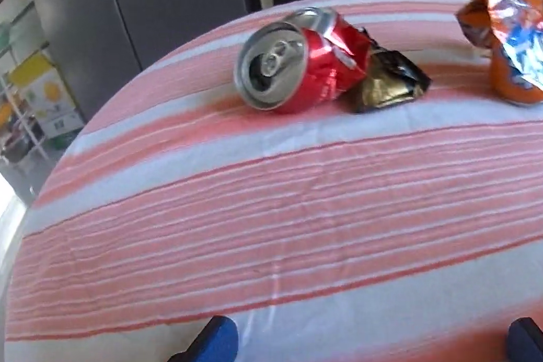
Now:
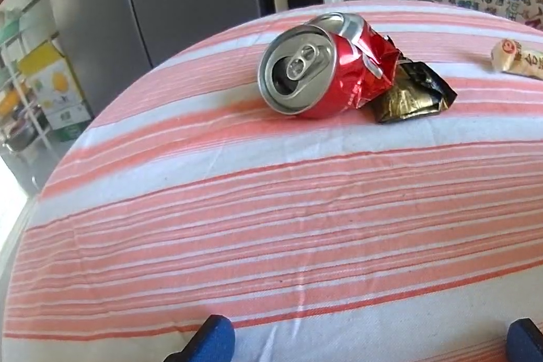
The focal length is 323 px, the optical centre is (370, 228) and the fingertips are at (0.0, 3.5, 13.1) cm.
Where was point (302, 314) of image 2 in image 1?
[277, 301]
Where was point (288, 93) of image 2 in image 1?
[264, 89]
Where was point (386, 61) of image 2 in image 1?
[359, 52]
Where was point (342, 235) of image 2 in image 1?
[316, 224]
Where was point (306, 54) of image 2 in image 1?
[279, 50]
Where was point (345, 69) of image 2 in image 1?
[317, 62]
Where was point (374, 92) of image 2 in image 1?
[348, 83]
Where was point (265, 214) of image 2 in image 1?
[243, 207]
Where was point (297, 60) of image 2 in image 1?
[271, 57]
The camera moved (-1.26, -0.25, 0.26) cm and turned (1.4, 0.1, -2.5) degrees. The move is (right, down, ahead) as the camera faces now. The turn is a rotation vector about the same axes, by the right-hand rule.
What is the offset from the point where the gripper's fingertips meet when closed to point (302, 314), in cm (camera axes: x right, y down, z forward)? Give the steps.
Match in image 1: (277, 301)
Lens distortion: too large to triangulate
Estimated depth ≈ 12.3 cm
Right of the camera ≈ -2.7 cm
Down from the camera ≈ 3.4 cm
Offset = (right, down, depth) - fingertips = (-2.7, 3.4, 12.3) - (0.0, 3.5, 13.1) = (-2.7, -0.1, -0.8) cm
Between the fingers? maybe
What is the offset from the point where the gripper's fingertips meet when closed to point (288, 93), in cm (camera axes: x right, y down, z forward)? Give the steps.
Match in image 1: (264, 89)
Lens distortion: too large to triangulate
Estimated depth ≈ 17.5 cm
Right of the camera ≈ -4.8 cm
Down from the camera ≈ -8.0 cm
Offset = (right, down, depth) - fingertips = (-4.8, -8.0, 17.5) - (0.0, 3.5, 13.1) = (-4.8, -11.5, 4.4) cm
Between the fingers? no
